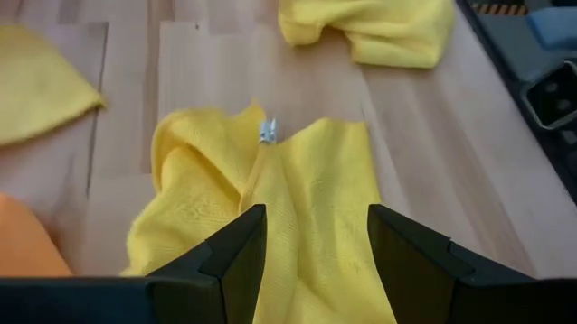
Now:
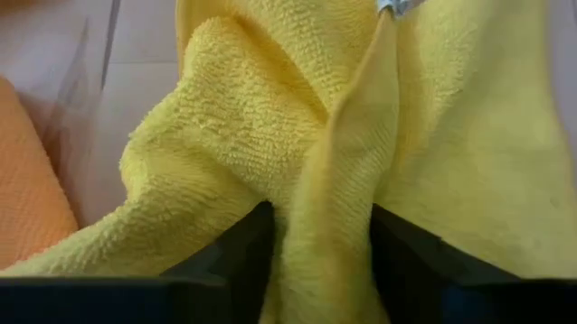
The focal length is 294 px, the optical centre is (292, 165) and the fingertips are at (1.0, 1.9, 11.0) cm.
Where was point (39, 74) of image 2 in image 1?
[38, 194]
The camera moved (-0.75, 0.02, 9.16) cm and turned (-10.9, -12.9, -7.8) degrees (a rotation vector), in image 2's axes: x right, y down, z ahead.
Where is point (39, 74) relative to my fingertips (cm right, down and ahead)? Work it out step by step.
Match in image 1: (38, 194)
Lens distortion: small
Without the rotation = (38, 194) rotated by (10.9, 12.9, 7.8) degrees = (137, 112)
Shift in x = 137 - 39 = 98 px
Pixels from centre = 137 - 292 = -155 px
Depth = (focal length * move right - pixels from centre * move ahead) / shift = (294 * (-0.75) - (-155) * 9.16) / 98 = (-220.5 - (-1419.8)) / 98 = 1199.3 / 98 = 12.2 cm
Right of the camera = (x - centre x) * depth / focal length = (39 - 292) * 12.2 / 294 = -10.5 cm
Down from the camera = (y - centre y) * depth / focal length = (74 - 165) * 12.2 / 294 = -3.8 cm
From the fingertips = (right, down, depth) - fingertips = (-10.5, -3.8, 12.2) - (1.0, 1.9, 11.0) = (-11.5, -5.7, 1.2) cm
Would closing now pinch that exact spot? no
